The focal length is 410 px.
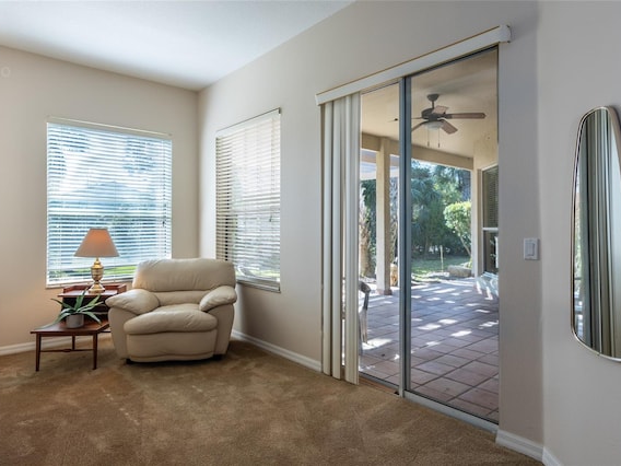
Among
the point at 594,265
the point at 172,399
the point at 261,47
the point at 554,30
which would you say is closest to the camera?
the point at 594,265

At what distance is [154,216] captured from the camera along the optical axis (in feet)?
16.0

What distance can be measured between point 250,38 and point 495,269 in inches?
114

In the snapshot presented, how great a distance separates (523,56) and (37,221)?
4416 mm

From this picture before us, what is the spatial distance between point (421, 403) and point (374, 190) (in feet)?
5.05

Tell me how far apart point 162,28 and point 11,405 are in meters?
3.10

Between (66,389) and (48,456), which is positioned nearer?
(48,456)

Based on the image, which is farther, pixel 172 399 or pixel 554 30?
pixel 172 399

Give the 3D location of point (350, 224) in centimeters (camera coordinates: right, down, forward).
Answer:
(31, -6, 320)

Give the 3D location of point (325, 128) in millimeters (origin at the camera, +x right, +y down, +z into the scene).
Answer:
(124, -872, 3403)

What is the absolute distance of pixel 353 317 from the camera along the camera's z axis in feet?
10.4

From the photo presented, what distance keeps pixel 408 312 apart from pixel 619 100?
5.81ft

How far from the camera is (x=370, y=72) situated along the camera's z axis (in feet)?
10.0

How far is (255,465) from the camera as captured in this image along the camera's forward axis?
206 centimetres

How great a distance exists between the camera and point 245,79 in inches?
171

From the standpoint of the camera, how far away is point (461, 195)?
2655 millimetres

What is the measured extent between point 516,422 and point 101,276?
3762 millimetres

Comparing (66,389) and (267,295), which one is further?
(267,295)

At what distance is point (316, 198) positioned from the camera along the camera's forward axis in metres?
3.50

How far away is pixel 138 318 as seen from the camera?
3.42 m

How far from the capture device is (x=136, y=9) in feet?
10.6

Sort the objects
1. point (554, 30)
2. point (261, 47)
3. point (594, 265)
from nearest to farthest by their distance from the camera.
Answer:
point (594, 265) < point (554, 30) < point (261, 47)

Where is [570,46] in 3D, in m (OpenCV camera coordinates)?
(1.20, -0.86, 1.87)
